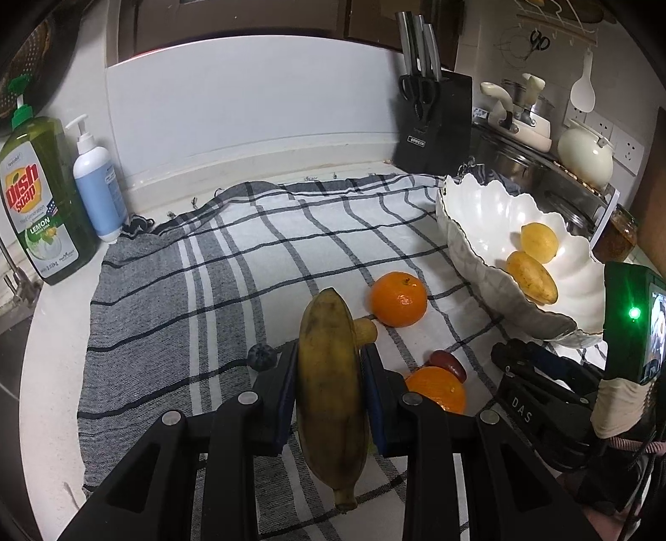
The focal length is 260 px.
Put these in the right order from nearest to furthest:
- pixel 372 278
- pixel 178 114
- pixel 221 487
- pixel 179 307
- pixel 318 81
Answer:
pixel 221 487 < pixel 179 307 < pixel 372 278 < pixel 178 114 < pixel 318 81

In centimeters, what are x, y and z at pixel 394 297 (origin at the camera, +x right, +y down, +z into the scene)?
(4.7, 2.0, 19.4)

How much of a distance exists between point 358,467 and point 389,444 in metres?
0.033

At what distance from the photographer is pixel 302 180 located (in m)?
0.404

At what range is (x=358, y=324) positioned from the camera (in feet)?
0.620

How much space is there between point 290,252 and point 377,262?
92 millimetres

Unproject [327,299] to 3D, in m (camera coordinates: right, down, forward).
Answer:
(-0.003, 0.013, 0.120)

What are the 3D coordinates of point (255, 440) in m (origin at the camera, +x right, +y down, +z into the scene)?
(-0.022, 0.048, 0.060)

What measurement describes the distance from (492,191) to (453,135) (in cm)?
16.6

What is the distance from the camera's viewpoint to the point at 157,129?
0.911 feet

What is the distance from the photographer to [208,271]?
242 mm

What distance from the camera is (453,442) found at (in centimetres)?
5.9

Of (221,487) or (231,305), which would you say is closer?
(221,487)

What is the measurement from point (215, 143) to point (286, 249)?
0.238 m

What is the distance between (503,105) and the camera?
1.258ft

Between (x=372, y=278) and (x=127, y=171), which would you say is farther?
(x=127, y=171)

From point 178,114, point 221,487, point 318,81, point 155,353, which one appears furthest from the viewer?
point 318,81

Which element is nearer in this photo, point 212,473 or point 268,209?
point 212,473

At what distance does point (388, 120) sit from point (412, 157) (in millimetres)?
103

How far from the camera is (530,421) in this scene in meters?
0.089

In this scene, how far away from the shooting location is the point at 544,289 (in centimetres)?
21.3

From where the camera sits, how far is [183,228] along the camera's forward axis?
0.280 m

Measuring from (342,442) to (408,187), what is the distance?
0.373 meters
